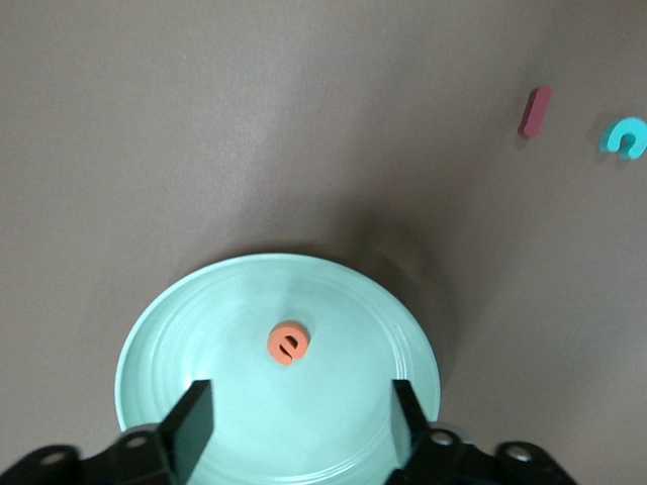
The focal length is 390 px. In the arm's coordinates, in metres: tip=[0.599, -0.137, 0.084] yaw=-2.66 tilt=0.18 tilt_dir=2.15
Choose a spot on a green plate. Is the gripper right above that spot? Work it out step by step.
Green plate: pixel (306, 421)
Spot straight below the gripper: (307, 313)
Error right in the image: about -0.003 m
Error up in the image: about -0.079 m
Image right, in the arm's axes = (cos(yaw), sin(yaw)) = (cos(-2.66), sin(-2.66)) = (-0.886, -0.463)
Image up, in the arm's axes = (-sin(yaw), cos(yaw)) = (0.463, -0.886)
Move = error right * image right + error up * image up = -0.003 * (-0.886, -0.463) + (-0.079) * (0.463, -0.886) = (-0.034, 0.071) m
Target = tip + move = (0.599, -0.137) + (-0.034, 0.071) = (0.565, -0.066) m
Length of the move = sqrt((-0.034)^2 + 0.071^2) = 0.079 m
Lined up (within 0.02 m)? 0.079 >= 0.02, so no
